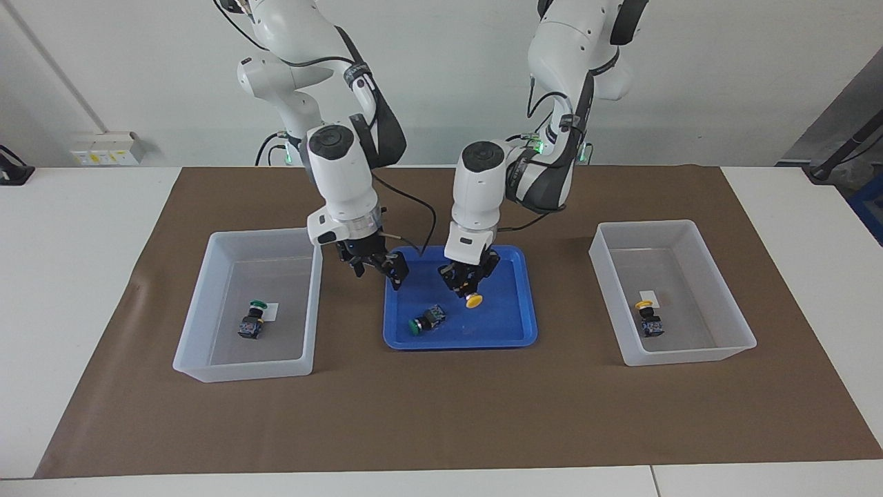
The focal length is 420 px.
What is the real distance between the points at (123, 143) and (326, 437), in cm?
176.4
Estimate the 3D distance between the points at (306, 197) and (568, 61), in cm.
76.1
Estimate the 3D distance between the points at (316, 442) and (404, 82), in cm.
138.9
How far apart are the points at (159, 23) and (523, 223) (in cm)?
144.9
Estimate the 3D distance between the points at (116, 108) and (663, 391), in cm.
218.8
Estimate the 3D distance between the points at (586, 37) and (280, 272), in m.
0.818
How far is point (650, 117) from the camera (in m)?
1.918
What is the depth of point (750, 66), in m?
1.728
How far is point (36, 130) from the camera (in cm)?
181.6
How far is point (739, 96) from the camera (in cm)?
183.8
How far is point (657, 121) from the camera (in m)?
1.939
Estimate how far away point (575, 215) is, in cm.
114.0
